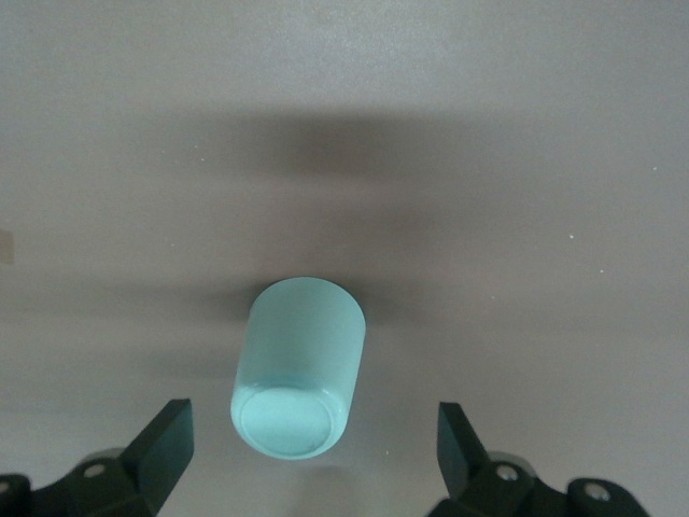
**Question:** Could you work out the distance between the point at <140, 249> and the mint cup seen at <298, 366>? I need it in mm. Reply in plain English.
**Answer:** The vector from the point at <140, 249> to the mint cup seen at <298, 366> has a length of 134 mm.

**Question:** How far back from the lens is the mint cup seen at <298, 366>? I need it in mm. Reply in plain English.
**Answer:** Along the camera's viewing axis, the mint cup seen at <298, 366> is 190 mm out.

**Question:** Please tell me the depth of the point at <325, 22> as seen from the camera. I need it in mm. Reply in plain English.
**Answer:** The depth of the point at <325, 22> is 204 mm.

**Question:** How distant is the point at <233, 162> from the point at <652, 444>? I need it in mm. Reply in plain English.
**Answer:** Taking depth into account, the point at <652, 444> and the point at <233, 162> are 355 mm apart.

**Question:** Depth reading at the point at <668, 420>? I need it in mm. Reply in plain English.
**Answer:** From the lens, the point at <668, 420> is about 297 mm away.

